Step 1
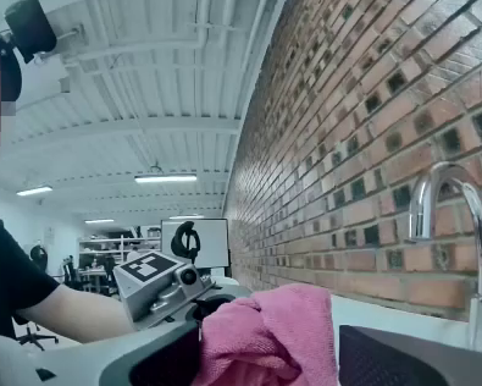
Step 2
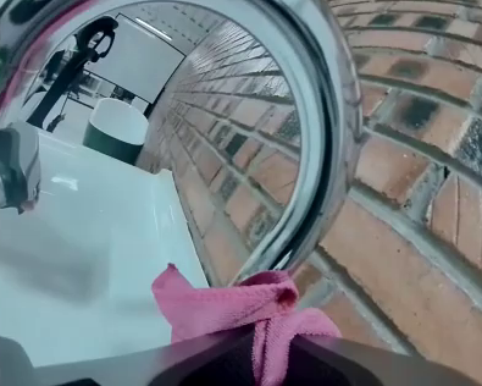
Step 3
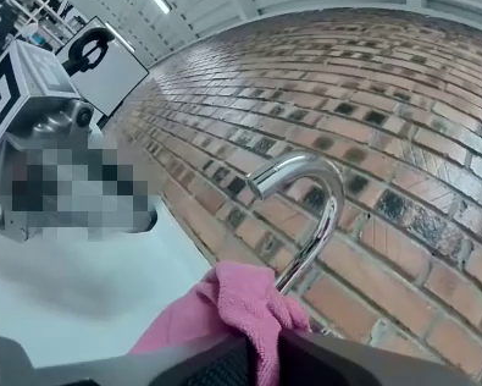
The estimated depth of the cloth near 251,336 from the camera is 0.08 m.
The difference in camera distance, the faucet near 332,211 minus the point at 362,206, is -0.08 m.
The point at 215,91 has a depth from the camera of 0.81 m.
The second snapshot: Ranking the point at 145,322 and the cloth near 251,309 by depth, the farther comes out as the point at 145,322.
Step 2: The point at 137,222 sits 0.35 m from the camera.
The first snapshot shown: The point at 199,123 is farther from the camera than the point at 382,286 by 2.24 m.
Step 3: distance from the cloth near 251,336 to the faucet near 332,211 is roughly 0.16 m
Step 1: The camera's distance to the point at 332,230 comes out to 0.51 m.
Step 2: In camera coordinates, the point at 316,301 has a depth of 0.12 m.
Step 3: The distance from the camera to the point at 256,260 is 0.32 m.
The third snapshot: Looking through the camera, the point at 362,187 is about 0.29 m away.
